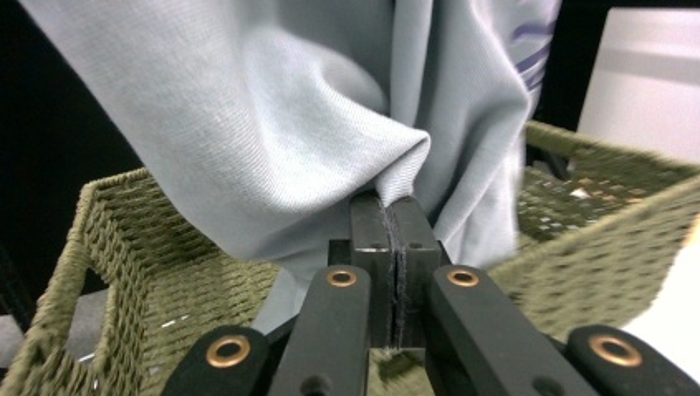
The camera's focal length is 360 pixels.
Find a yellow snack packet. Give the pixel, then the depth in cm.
This image doesn't seem to have a yellow snack packet in it.
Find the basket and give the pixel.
(123,249)
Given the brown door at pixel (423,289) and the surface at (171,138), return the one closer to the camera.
I don't see a brown door.
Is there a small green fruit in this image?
no
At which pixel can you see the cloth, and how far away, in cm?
(272,125), 9.2 cm
